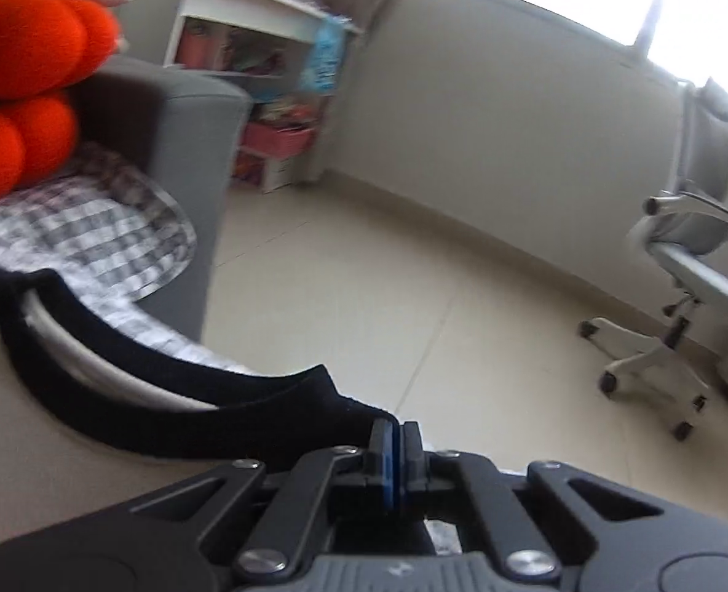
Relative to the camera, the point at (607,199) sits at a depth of 1.68 meters.
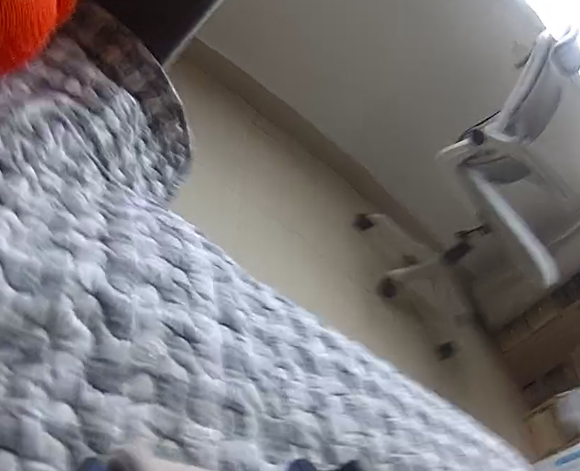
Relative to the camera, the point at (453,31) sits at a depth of 1.93 meters.
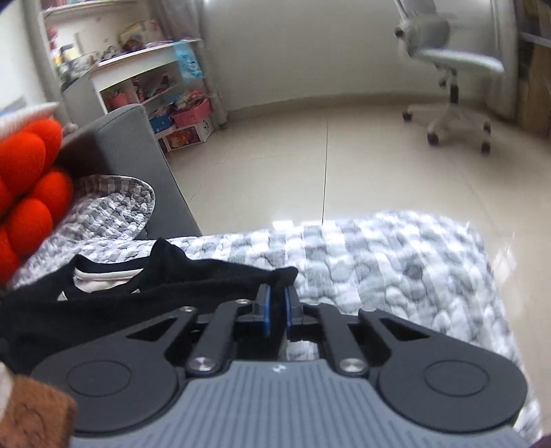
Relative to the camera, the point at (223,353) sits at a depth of 0.06 meters.
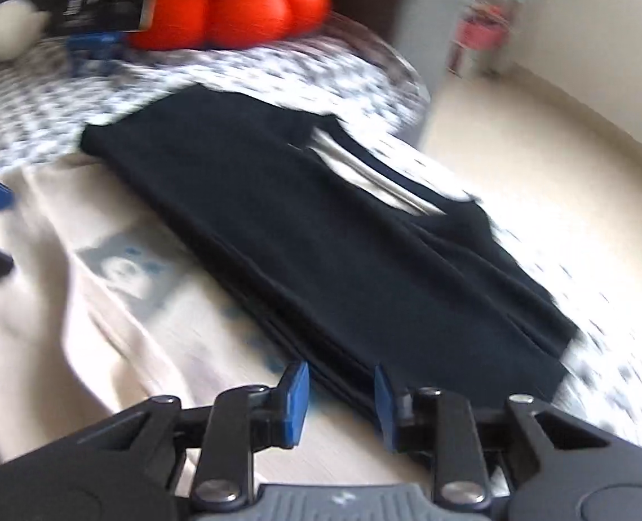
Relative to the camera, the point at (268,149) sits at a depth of 0.32 meters.
